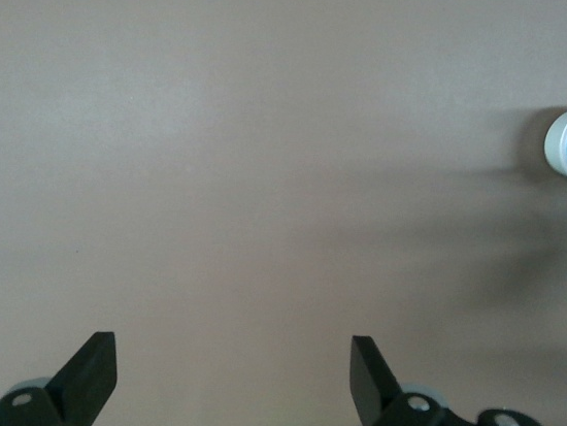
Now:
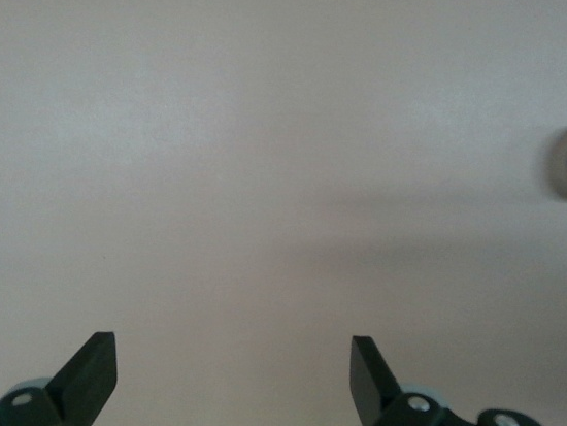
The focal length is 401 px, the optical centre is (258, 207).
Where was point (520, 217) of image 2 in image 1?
[496, 202]
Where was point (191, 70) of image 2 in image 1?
[157, 62]
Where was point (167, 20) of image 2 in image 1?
[131, 11]
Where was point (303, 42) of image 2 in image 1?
[271, 30]
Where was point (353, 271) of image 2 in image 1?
[328, 261]
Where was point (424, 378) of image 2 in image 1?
[401, 363]
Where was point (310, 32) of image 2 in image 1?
[278, 19]
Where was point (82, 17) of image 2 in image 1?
[45, 10]
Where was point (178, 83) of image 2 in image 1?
[146, 75]
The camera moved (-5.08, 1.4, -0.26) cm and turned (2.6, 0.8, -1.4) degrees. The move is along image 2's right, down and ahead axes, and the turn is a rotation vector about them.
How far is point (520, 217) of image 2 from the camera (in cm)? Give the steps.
Match in image 1: (496, 202)
Lens distortion: small
With the camera's turn undone = (496, 202) rotated by (-2.6, -0.8, 1.4) degrees = (489, 226)
Parallax in x = 489 - 520 = -31 px
Pixels from centre = 489 - 258 = 231 px
Depth = (focal length · move right - pixels from centre · move ahead) / parallax = (401 · (-5.08) - 231 · (-0.26)) / (-31) = (-2037.08 - (-60.06)) / (-31) = -1977.02 / (-31) = 63.8 cm
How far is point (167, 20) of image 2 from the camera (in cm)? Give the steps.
Match in image 1: (131, 11)
Lens distortion: small
With the camera's turn undone = (131, 11) rotated by (-2.6, -0.8, 1.4) degrees = (132, 29)
Parallax in x = 132 - 167 = -35 px
Pixels from centre = 132 - 258 = -126 px
Depth = (focal length · move right - pixels from centre · move ahead) / parallax = (401 · (-5.08) - (-126) · (-0.26)) / (-35) = (-2037.08 - 32.76) / (-35) = -2069.84 / (-35) = 59.1 cm
